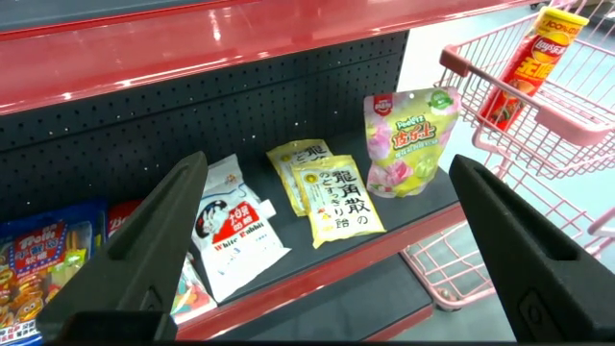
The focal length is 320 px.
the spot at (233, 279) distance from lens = 48.1 cm
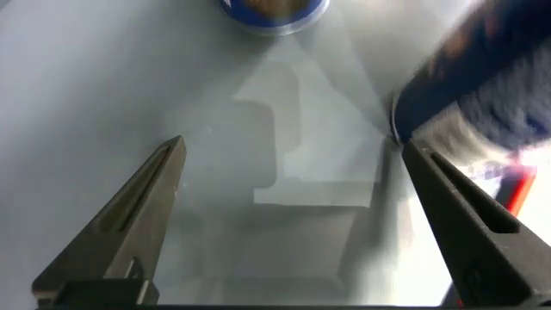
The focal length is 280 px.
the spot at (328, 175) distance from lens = 13.3 cm
